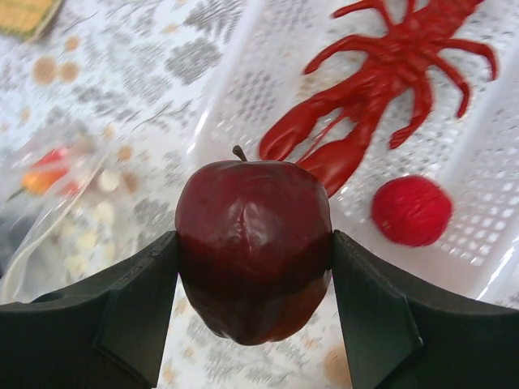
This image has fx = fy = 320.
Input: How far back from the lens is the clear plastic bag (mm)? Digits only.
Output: 419
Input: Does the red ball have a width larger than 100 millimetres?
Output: no
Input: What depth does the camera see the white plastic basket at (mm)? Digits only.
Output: 305
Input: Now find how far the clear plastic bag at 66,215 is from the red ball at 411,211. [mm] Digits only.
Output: 413
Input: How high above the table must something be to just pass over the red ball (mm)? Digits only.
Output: 72
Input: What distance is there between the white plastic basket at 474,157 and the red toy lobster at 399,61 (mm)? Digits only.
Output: 119
